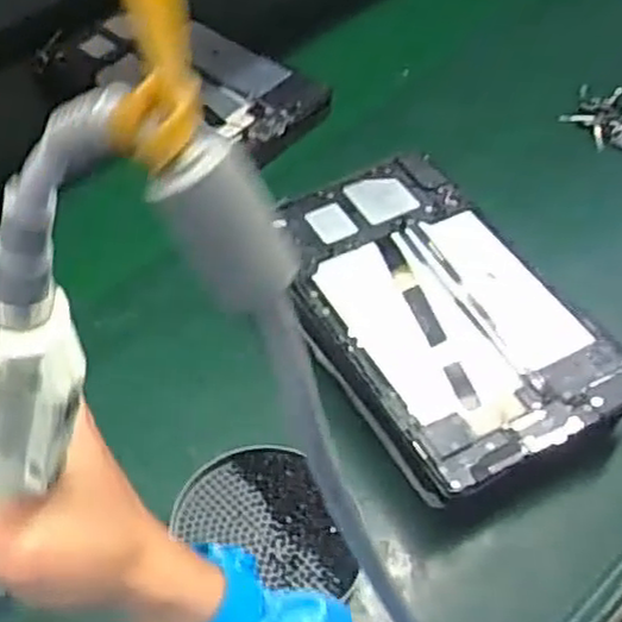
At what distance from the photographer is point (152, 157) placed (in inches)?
6.42

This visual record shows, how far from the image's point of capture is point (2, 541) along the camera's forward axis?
0.256 m

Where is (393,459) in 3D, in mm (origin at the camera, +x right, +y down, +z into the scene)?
(50, 94, 524)

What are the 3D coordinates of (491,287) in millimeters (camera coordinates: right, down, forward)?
(113, -14, 548)

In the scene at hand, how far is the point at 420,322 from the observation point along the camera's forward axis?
1.718 ft

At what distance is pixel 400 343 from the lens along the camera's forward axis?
532mm

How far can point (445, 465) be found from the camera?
467 mm

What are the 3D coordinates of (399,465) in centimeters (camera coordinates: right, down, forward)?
(5.3, 9.7, 51.9)

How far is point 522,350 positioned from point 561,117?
0.983 ft

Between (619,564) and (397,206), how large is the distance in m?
0.264

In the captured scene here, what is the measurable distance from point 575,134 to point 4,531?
0.612 m

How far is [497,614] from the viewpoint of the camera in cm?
46.8

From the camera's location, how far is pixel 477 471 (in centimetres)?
46.7

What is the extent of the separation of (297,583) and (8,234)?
328mm

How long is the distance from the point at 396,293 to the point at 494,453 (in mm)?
128

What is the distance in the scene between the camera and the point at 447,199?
1.938 ft

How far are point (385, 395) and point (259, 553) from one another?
120mm

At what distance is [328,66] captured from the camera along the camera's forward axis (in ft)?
2.482
